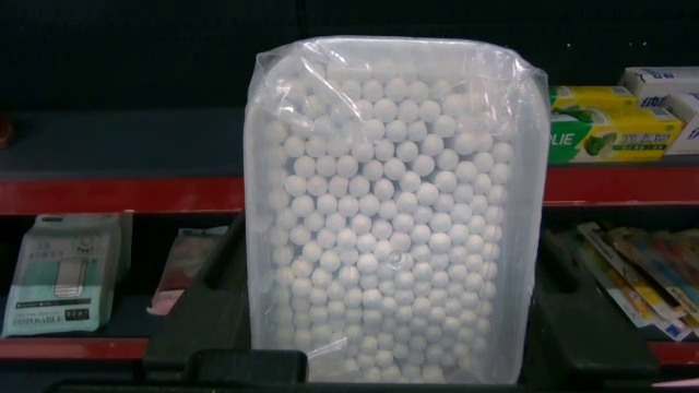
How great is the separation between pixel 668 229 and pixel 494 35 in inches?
26.27

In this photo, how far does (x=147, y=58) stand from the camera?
590mm

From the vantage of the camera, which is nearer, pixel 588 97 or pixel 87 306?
pixel 588 97

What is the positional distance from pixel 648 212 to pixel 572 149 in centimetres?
64.8

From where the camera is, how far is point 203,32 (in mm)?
564

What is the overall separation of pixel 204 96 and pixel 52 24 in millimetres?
237

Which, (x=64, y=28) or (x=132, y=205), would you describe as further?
(x=64, y=28)

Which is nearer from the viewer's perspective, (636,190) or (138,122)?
(636,190)

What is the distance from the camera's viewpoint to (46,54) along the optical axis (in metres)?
0.589

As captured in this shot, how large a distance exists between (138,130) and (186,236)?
1.347 feet

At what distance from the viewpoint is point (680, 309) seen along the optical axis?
0.720 metres

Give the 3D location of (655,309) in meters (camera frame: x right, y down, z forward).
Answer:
(0.614, 0.228, 0.720)

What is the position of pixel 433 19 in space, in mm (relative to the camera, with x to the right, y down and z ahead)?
(130, -267, 548)

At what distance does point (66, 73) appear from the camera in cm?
60.7

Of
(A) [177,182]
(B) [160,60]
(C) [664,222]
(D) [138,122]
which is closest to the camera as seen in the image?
(A) [177,182]

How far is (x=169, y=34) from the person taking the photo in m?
0.566

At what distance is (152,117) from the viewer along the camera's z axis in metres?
0.477

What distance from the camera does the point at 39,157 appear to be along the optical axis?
0.417 metres

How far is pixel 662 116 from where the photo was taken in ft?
1.159

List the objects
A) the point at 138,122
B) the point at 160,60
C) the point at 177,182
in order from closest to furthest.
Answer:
the point at 177,182 < the point at 138,122 < the point at 160,60

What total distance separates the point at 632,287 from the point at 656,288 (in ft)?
0.164

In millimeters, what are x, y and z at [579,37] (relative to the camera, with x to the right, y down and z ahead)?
(363, -246, 564)

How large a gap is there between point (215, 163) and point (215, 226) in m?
0.506
